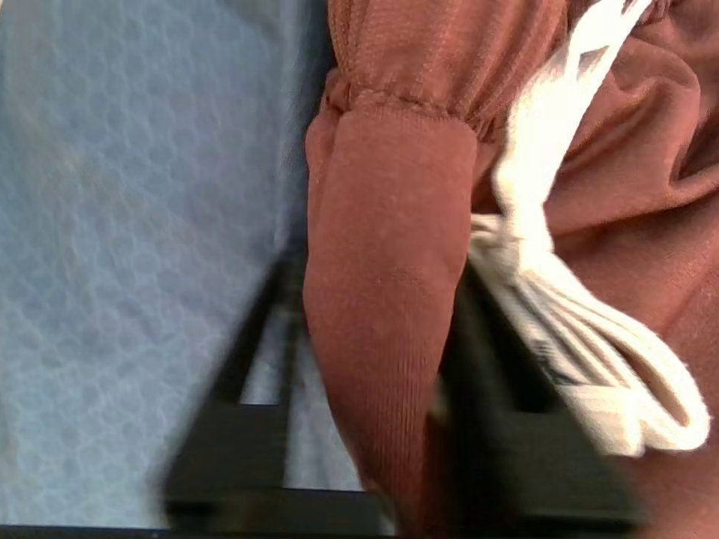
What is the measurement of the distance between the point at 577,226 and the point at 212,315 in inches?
4.06

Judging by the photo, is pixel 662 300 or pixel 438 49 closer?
pixel 438 49

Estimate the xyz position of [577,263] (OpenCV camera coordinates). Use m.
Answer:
(0.063, -0.002, 0.145)

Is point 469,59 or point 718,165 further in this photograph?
point 718,165

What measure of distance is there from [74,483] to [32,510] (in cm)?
1.6

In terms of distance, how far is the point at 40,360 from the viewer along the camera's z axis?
124mm

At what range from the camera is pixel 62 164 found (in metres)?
0.125

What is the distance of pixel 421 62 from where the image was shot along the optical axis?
0.097 m

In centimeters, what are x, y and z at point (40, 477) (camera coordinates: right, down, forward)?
(-9.0, 5.9, 13.0)

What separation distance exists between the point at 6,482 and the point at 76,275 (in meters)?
0.066

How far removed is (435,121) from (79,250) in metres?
0.097

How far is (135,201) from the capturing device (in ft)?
0.403

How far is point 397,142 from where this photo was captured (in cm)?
9.7

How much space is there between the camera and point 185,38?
0.396ft

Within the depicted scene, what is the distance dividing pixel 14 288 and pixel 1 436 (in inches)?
1.72

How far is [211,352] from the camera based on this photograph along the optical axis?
0.129 m

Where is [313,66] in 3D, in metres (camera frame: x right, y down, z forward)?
(-0.012, -0.051, 0.121)

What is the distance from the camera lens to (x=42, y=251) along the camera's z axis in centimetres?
12.8

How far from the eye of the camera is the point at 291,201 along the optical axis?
12.5 cm
